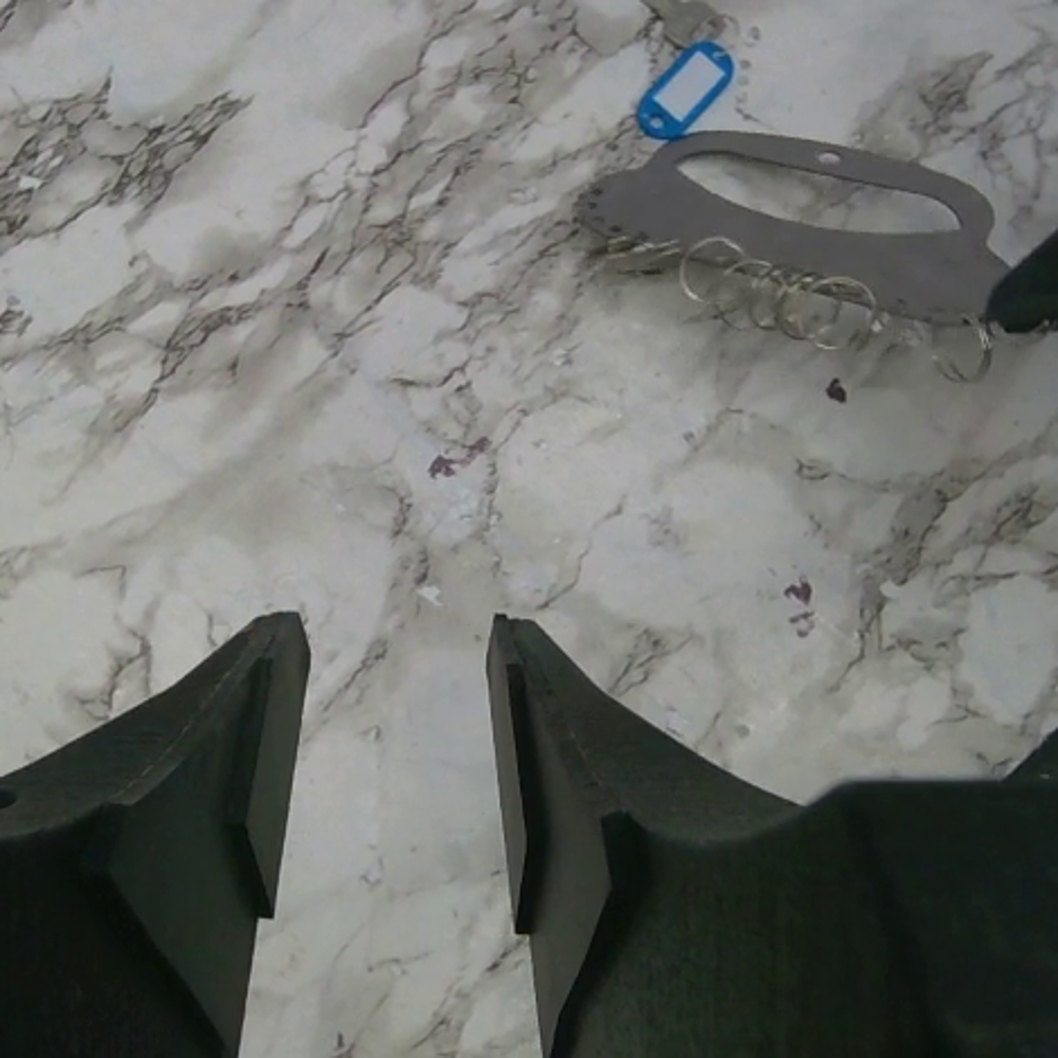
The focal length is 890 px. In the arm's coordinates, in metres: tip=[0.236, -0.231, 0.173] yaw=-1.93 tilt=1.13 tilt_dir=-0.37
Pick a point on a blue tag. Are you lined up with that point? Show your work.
Blue tag: pixel (701, 73)
Spot straight below the gripper: (406, 699)
Offset right in the image ≈ 0.117 m
Offset up in the image ≈ 0.248 m
Image right, in the arm's axes = (cos(yaw), sin(yaw)) = (cos(-1.93), sin(-1.93)) = (-0.352, -0.936)
Image up, in the arm's axes = (-sin(yaw), cos(yaw)) = (0.936, -0.352)
Move = offset right × image right + offset up × image up = 0.117 × (-0.352, -0.936) + 0.248 × (0.936, -0.352) = (0.191, -0.197) m
Goal = tip + move = (0.236, -0.231) + (0.191, -0.197) = (0.427, -0.428) m
Length of the move = √(0.191² + (-0.197)²) = 0.274 m
Lined up (within 0.02 m)? 0.274 ≥ 0.02, so no
